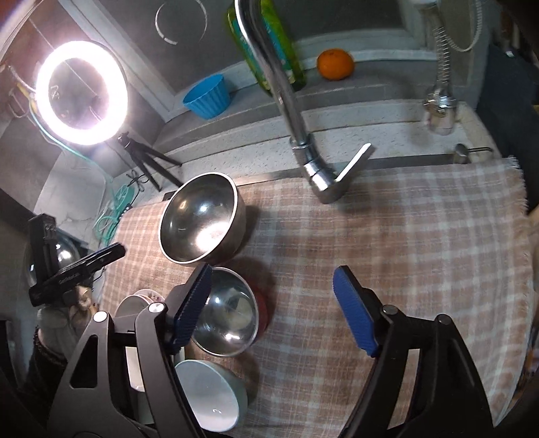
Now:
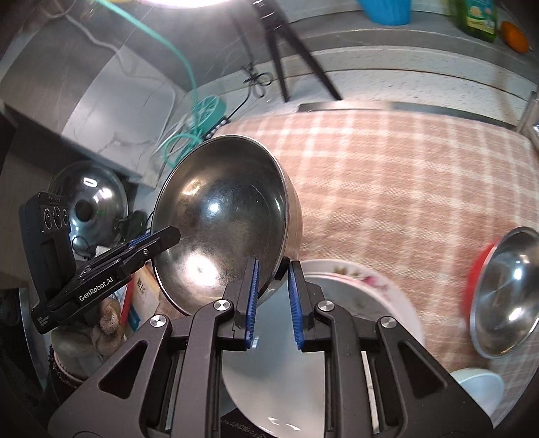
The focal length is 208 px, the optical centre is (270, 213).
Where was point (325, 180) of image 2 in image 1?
[156, 247]
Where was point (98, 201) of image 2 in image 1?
[60, 260]
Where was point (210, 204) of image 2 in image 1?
hidden
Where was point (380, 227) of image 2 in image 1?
[172, 272]
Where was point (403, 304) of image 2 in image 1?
hidden
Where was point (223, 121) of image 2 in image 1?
[127, 207]
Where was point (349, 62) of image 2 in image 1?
[193, 154]
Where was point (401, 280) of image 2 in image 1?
hidden
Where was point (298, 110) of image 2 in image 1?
[163, 198]
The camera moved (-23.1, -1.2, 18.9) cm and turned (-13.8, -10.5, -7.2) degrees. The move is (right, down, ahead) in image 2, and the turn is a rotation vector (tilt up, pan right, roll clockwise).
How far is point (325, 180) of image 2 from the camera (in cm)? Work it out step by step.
Same point in image 1: (156, 247)
Lens distortion: too large to triangulate
Estimated depth ≈ 23.8 cm
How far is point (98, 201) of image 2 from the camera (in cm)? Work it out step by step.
Same point in image 1: (60, 260)
Lens distortion: too large to triangulate
Estimated depth ≈ 47.3 cm
